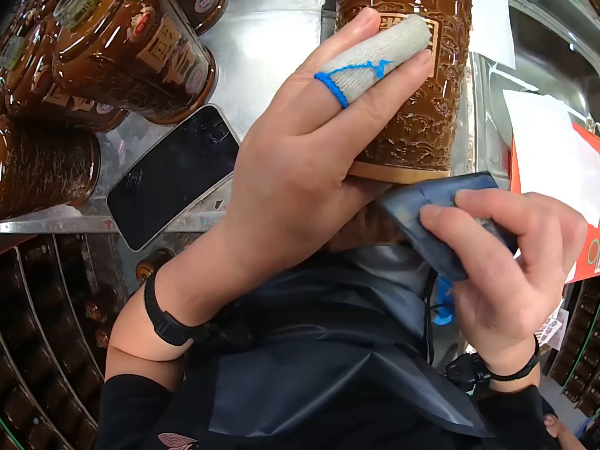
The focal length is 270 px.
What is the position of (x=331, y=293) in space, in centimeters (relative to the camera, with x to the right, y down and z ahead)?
(3.6, 8.0, 30.7)

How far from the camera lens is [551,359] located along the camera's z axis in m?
1.09

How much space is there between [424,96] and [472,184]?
60 millimetres

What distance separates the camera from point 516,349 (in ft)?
0.50

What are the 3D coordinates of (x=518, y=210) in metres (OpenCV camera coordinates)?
(0.096, -0.008, 0.091)

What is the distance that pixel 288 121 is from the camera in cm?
11.7

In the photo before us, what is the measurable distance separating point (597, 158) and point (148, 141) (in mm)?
676

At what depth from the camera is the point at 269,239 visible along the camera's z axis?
0.14m

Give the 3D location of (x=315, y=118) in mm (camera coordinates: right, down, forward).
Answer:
(5, -47, 113)

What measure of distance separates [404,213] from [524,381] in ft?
0.85

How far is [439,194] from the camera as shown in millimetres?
132

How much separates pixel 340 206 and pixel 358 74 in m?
0.07

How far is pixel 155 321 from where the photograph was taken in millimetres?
200

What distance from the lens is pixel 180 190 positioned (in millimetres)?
379

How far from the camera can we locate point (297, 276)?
0.33 metres

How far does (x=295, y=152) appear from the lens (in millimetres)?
116
